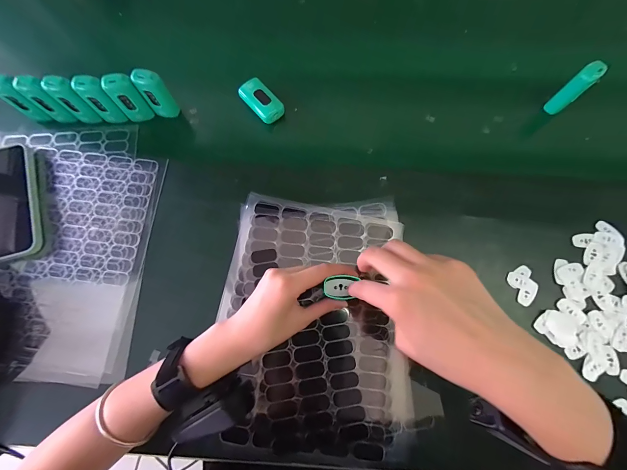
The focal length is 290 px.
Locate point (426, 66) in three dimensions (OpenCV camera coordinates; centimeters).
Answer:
(19.5, -28.9, 49.2)

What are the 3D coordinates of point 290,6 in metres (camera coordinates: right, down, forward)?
(-0.038, -0.384, 0.480)

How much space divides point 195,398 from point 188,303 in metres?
0.144

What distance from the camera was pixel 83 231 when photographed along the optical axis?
1.189 ft

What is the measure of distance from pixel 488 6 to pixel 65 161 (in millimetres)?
647

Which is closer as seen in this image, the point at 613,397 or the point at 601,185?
the point at 613,397

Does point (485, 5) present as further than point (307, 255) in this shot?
Yes

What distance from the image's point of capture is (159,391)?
0.851 feet

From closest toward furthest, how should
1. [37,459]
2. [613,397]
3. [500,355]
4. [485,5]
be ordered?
[500,355]
[37,459]
[613,397]
[485,5]

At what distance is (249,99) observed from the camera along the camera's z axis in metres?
0.398

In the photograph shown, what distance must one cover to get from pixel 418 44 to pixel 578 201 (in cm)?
34.3

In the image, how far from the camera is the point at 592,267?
1.120 feet

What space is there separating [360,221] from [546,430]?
0.238 m

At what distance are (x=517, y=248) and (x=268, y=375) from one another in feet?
1.085

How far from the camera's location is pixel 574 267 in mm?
341

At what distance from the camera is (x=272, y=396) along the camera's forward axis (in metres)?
0.302

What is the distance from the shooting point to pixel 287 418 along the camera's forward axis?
0.983ft

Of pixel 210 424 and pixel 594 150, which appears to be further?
pixel 594 150

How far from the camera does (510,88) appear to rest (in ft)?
1.467

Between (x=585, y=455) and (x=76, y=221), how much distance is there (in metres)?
0.525

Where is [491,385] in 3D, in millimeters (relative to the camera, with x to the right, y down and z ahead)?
(113, 96, 181)

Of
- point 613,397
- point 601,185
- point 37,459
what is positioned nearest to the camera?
point 37,459

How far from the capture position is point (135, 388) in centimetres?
28.0
